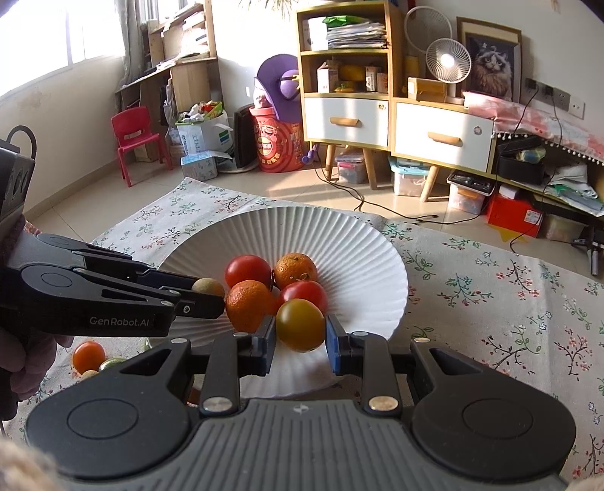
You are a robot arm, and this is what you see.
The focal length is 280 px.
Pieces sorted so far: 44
(1) How much distance separates the camera from the yellow-brown tomato at pixel (301, 325)? Measure in centimeters.
Solution: 13.4 centimetres
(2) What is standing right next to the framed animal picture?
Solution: A white fan is next to the framed animal picture.
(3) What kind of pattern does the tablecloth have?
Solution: Small floral sprigs
(4) Is the spot at pixel (304, 152) more in the foreground than the white ribbed plate at pixel (362, 257)?
Solution: No
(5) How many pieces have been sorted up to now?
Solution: 44 pieces
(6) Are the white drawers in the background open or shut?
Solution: The white drawers are shut.
